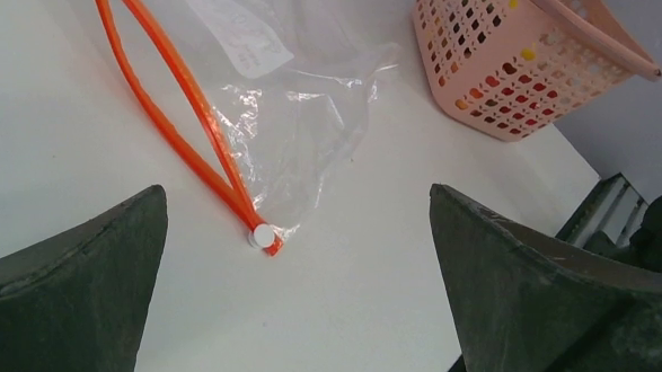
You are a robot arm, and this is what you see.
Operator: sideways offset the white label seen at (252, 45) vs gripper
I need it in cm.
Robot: It's 3.5 cm to the left.
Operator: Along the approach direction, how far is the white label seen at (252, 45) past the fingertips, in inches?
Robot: About 7.0 in, forward only.
